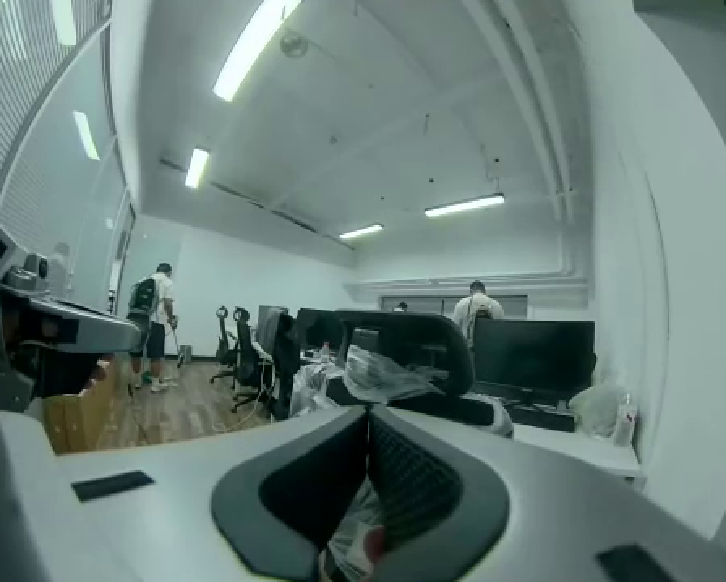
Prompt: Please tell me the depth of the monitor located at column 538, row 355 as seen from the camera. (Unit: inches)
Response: 41.8 in

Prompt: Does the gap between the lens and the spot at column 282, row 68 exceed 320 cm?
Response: nope

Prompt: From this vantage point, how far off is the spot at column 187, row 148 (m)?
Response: 3.275 m

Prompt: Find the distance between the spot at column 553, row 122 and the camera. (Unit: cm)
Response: 144.2 cm

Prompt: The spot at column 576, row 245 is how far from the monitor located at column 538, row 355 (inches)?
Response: 131.0 in

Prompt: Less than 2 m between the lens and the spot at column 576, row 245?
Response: nope

